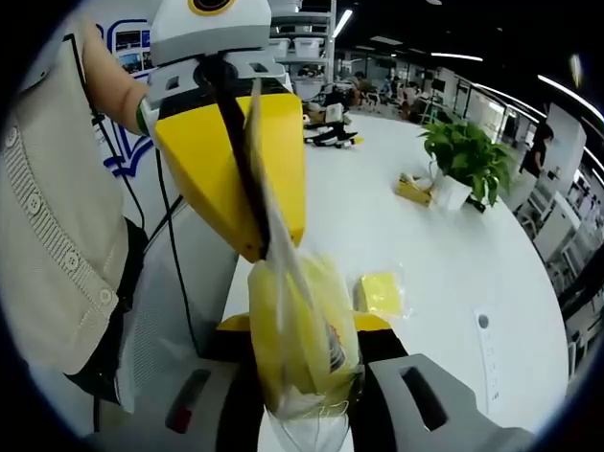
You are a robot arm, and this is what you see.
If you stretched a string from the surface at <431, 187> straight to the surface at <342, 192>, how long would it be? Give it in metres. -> 0.318
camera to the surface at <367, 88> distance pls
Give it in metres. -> 4.363
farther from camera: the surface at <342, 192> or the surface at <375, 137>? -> surface at <375, 137>
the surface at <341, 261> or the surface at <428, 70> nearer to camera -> surface at <341, 261>
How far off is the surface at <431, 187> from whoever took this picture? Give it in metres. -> 0.580
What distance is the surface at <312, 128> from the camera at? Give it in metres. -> 1.043
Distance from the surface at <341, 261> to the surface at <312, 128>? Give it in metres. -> 0.862
